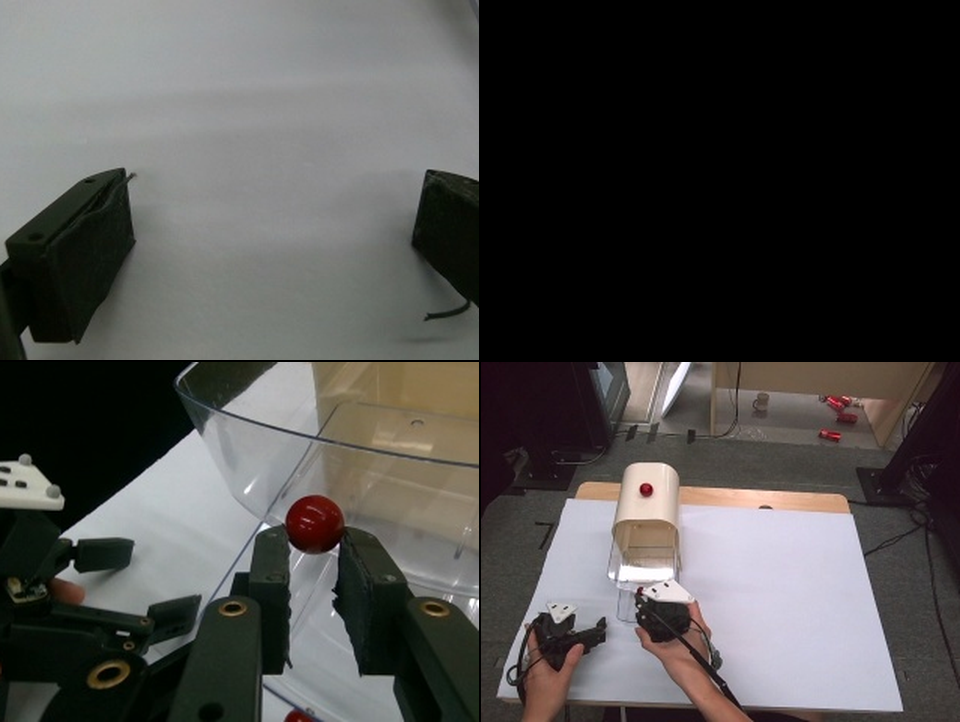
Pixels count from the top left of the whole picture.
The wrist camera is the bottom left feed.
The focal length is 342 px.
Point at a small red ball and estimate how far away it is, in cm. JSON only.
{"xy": [315, 525], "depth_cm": 10.1}
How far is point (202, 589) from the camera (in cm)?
24.6
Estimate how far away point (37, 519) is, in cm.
15.3
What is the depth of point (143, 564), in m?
0.27
